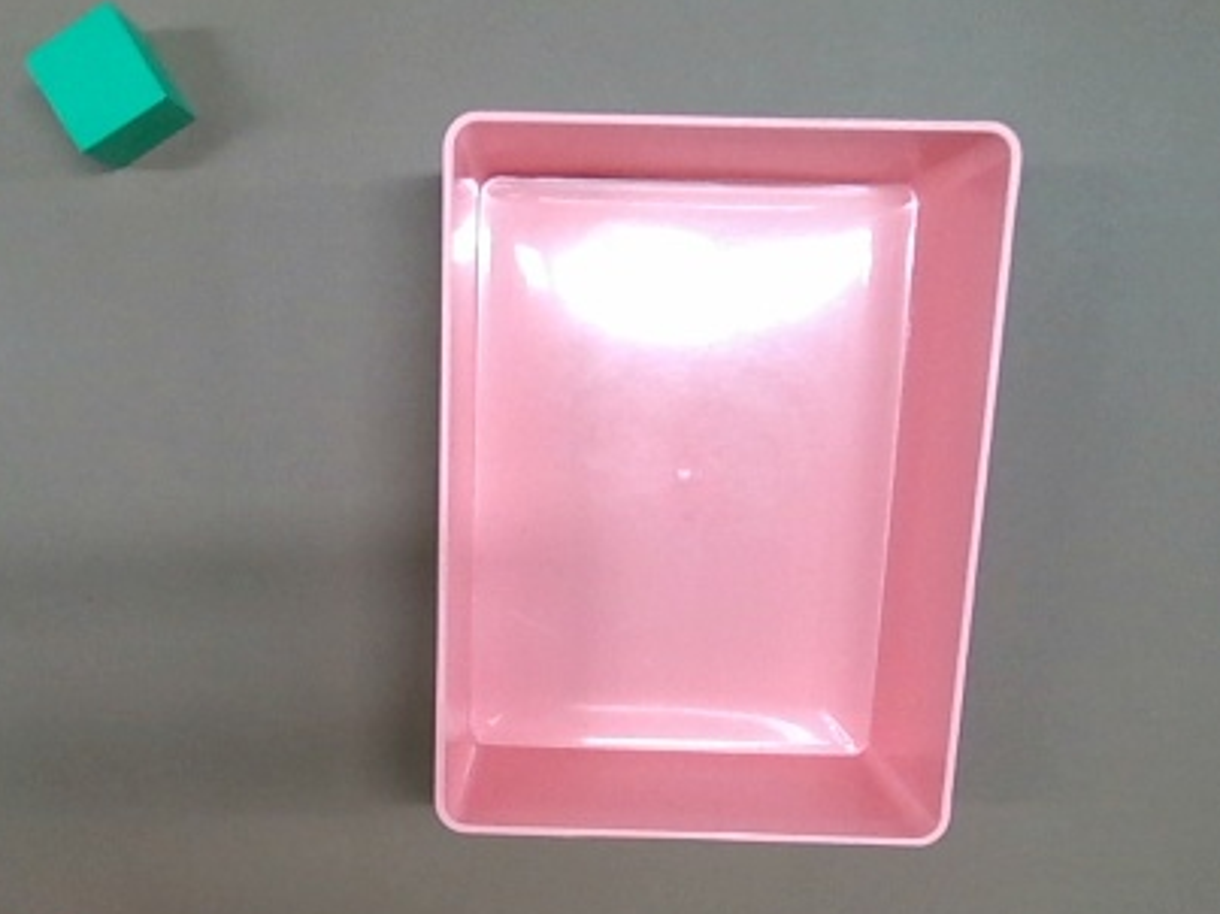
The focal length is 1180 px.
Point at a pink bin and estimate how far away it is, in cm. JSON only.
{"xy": [722, 328], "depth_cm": 59.8}
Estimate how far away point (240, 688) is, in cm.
65.1
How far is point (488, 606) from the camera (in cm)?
63.6
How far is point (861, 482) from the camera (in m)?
0.612
